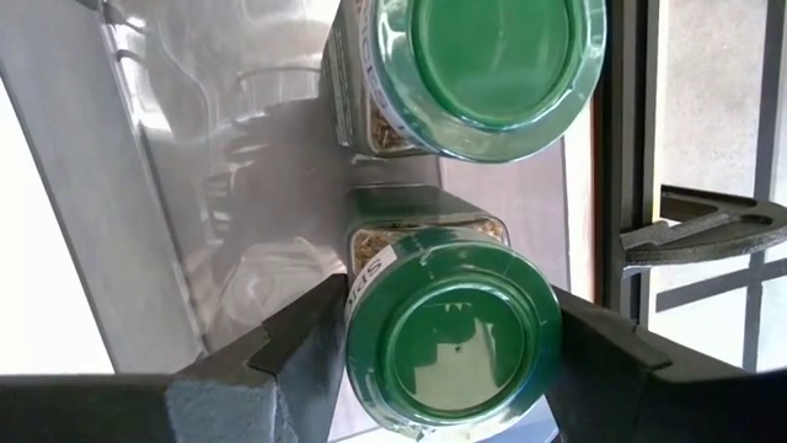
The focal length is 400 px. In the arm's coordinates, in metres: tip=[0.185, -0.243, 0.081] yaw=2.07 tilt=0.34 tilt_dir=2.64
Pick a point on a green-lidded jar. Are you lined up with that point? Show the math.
Green-lidded jar: pixel (449, 345)
Spot straight below the gripper: (437, 291)
Error right in the image ≈ -0.009 m (measured in the arm's xy plane; from this camera angle, the point appears right of the landing spot)
Error up in the image ≈ 0.000 m
Image right, in the arm's axes = (cos(yaw), sin(yaw)) = (cos(2.07), sin(2.07)) = (-0.479, 0.878)
Image up, in the arm's axes = (-sin(yaw), cos(yaw)) = (-0.878, -0.479)
Move = error right · image right + error up · image up = -0.009 · (-0.479, 0.878) + 0.000 · (-0.878, -0.479) = (0.004, -0.008) m
Target = tip + move = (0.185, -0.243) + (0.004, -0.008) = (0.189, -0.251) m
Length of the move = √(0.004² + (-0.008)²) = 0.009 m
Lined up (within 0.02 m)? 0.009 < 0.02, so yes
